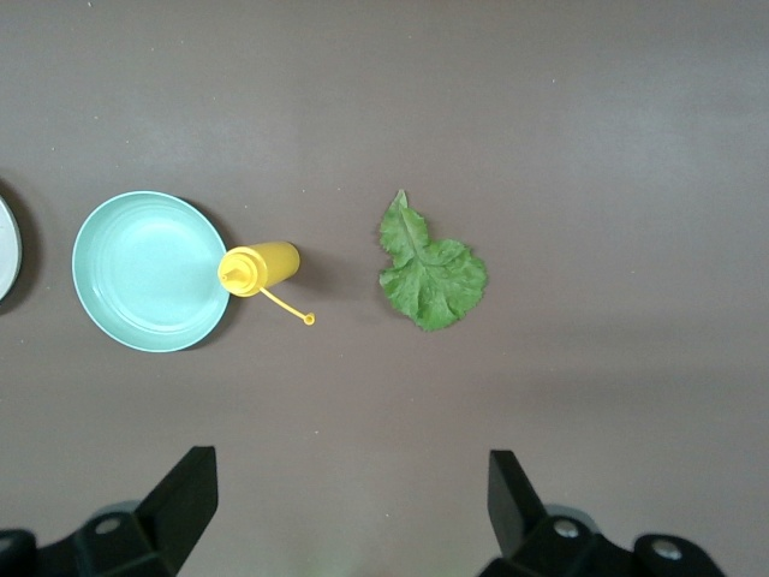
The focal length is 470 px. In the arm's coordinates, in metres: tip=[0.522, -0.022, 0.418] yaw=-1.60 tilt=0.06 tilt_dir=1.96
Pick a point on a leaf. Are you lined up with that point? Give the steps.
Leaf: pixel (434, 283)
Going straight down, the gripper lands at: (393, 292)
Offset right in the picture: about 0.050 m
Offset up in the picture: about 0.011 m
Picture right, in the arm's axes = (cos(yaw), sin(yaw)) = (cos(-1.60), sin(-1.60)) = (-0.029, -1.000)
Picture up, in the arm's axes = (-sin(yaw), cos(yaw)) = (1.000, -0.029)
Move = offset right * picture right + offset up * picture up = 0.050 * (-0.029, -1.000) + 0.011 * (1.000, -0.029) = (0.010, -0.050) m
New position = tip + move = (0.522, -0.022) + (0.010, -0.050) = (0.532, -0.072) m
Length of the move = sqrt(0.010^2 + (-0.050)^2) = 0.051 m
Lined up (within 0.02 m)? 0.051 >= 0.02, so no
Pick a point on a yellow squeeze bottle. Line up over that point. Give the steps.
Yellow squeeze bottle: pixel (249, 269)
Going straight down, the gripper lands at: (393, 292)
Offset right in the picture: about -0.128 m
Offset up in the picture: about 0.042 m
Picture right, in the arm's axes = (cos(yaw), sin(yaw)) = (cos(-1.60), sin(-1.60)) = (-0.029, -1.000)
Picture up, in the arm's axes = (-sin(yaw), cos(yaw)) = (1.000, -0.029)
Move = offset right * picture right + offset up * picture up = -0.128 * (-0.029, -1.000) + 0.042 * (1.000, -0.029) = (0.046, 0.127) m
New position = tip + move = (0.522, -0.022) + (0.046, 0.127) = (0.568, 0.105) m
Length of the move = sqrt(0.046^2 + 0.127^2) = 0.135 m
Lined up before the move (within 0.02 m)? 0.135 >= 0.02, so no
